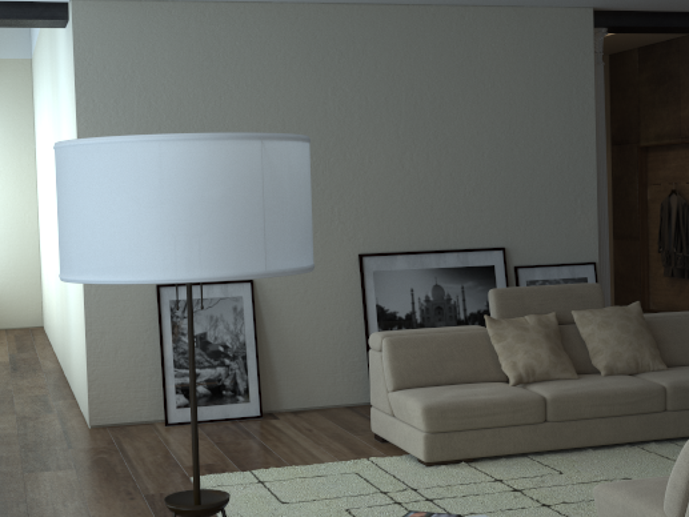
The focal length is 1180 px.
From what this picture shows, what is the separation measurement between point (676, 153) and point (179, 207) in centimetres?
953

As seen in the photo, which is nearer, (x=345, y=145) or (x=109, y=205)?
(x=109, y=205)

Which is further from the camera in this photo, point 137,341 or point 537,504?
point 137,341

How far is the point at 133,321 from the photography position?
8.37 meters

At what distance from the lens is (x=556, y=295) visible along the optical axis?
7.67 meters

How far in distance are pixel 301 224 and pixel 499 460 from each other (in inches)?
158

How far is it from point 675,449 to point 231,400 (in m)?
3.13

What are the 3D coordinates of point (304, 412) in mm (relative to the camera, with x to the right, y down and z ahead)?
(-293, 1128, 8664)

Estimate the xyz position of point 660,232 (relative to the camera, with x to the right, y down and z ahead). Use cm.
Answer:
(317, -26, 1189)

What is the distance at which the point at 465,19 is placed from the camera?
900 cm

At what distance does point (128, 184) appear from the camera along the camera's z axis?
293 centimetres

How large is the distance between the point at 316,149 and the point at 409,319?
4.73ft

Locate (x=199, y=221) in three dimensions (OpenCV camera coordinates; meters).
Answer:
(-0.36, -0.09, 2.93)

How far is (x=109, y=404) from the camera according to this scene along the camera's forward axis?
8.34 metres

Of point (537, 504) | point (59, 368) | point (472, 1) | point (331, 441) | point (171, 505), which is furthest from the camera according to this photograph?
point (59, 368)

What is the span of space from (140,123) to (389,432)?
2866 millimetres

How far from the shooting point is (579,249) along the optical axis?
936 cm

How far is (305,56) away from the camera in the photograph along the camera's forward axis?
8651 mm

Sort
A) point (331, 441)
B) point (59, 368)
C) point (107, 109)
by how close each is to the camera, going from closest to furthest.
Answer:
point (331, 441) → point (107, 109) → point (59, 368)

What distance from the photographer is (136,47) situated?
8.30 m

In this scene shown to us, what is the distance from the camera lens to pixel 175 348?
8.37 metres

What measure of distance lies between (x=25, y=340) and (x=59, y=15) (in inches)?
253
